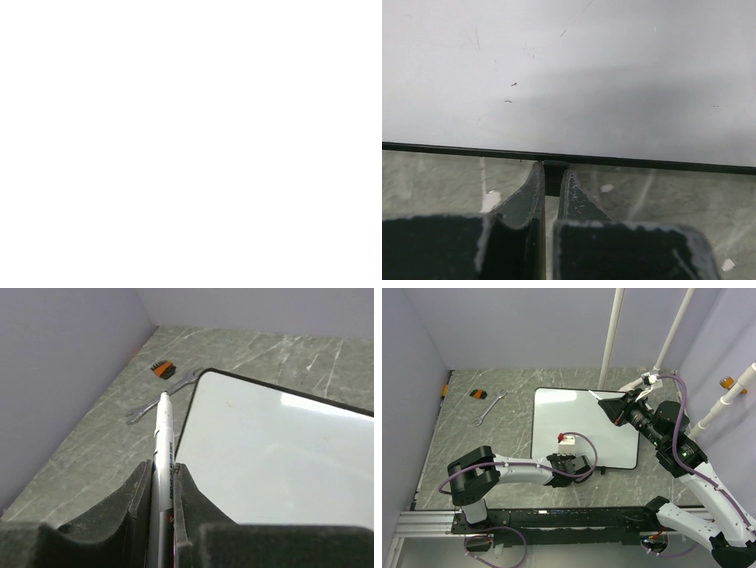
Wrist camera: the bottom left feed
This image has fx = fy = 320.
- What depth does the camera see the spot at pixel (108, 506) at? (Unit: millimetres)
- ~90 millimetres
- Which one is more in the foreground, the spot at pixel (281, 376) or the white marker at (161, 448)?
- the white marker at (161, 448)
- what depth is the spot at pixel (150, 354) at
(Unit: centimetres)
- ~91.3 centimetres
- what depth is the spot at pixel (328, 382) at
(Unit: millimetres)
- ~609 millimetres
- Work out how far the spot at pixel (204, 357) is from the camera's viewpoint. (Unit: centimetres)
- ~80.5 centimetres
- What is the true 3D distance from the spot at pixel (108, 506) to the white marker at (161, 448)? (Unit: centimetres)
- ~5.7 centimetres
